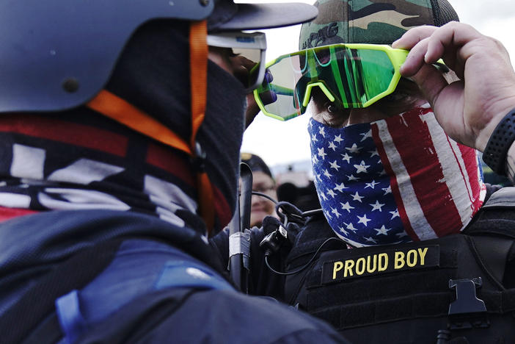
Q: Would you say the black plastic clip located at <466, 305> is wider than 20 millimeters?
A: Yes
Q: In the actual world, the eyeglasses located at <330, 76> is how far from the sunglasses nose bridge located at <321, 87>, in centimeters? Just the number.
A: 1.5
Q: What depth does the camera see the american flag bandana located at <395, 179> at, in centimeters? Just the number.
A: 96.5
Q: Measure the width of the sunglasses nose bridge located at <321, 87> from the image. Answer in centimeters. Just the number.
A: 2.6
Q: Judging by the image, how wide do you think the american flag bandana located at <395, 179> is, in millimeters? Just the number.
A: 182
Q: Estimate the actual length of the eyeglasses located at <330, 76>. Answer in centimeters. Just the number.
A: 16.2
